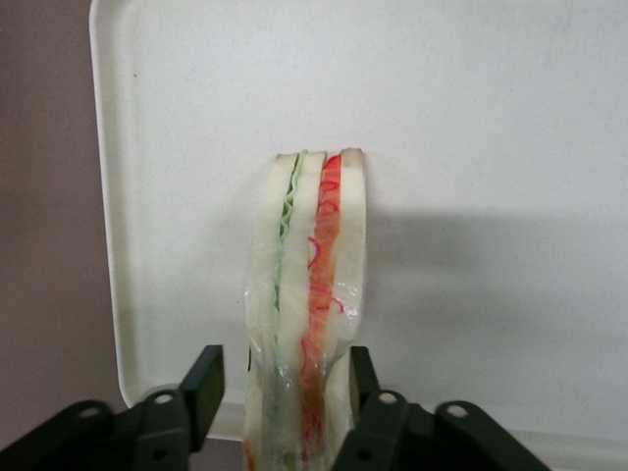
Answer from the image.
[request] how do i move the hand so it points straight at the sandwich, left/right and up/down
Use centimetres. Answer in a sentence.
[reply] To center the sandwich on the tool axis, the gripper moves 1 centimetre to the right and 3 centimetres up.
